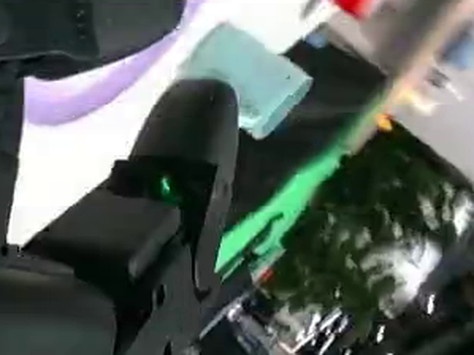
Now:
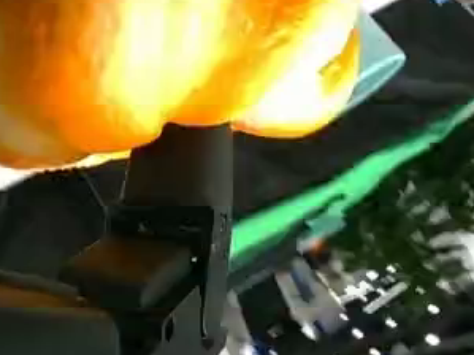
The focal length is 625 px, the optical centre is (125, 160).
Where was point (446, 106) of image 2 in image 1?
[346, 126]
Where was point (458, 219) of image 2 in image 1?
[380, 239]
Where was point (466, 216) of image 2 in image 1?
[386, 234]
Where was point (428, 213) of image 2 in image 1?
[352, 239]
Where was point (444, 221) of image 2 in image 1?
[368, 244]
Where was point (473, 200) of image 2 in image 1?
[388, 219]
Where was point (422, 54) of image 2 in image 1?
[317, 89]
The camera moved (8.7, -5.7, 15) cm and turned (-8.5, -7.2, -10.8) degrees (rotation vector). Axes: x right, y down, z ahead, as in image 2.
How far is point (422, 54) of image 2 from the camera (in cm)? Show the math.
Same point in image 1: (317, 89)
Lens distortion: small
Corrected for the turn = (317, 89) rotated by (8.5, 7.2, 10.8) degrees = (433, 36)
Parallax in y = 36 - 54 = -18 px
Pixels from centre = 36 - 160 = -124 px
Depth = (focal length · move down - pixels from centre · move ahead) / parallax = (625 · (-5.7) - (-124) · 15) / (-18) = (-3562.5 - (-1860)) / (-18) = -1702.5 / (-18) = 94.6 cm
